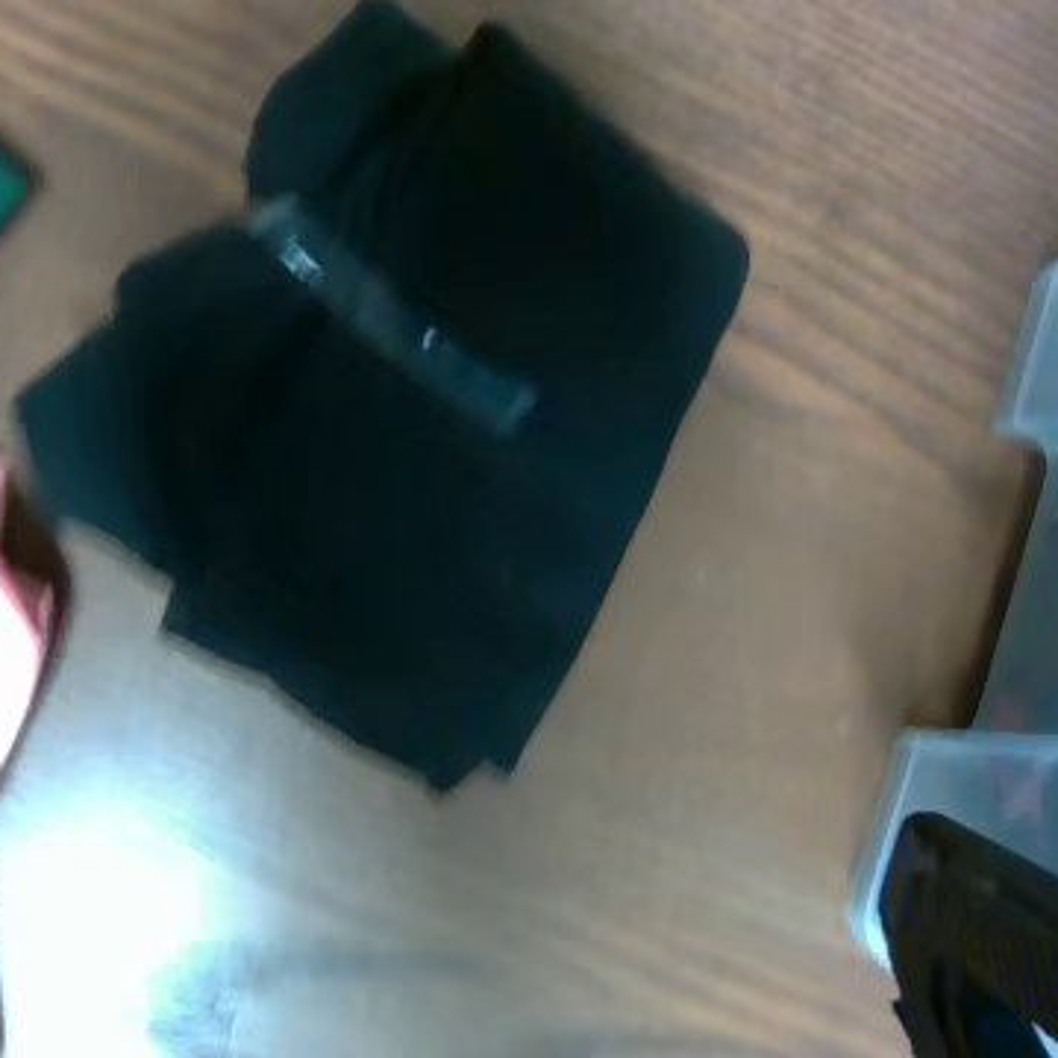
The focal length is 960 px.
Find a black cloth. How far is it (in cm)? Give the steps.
Position in the image: (386, 539)
Endpoints: (211, 651), (624, 141)
Span in the image = √((624 - 211)² + (651 - 141)²) = 656 px
Actual span ≈ 16.5 cm
Depth = focal length × actual span / span in the image = 960 × 16.5 / 656 = 24.1 cm
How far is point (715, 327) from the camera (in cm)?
25.7
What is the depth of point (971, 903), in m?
0.074
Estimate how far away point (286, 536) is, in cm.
22.2
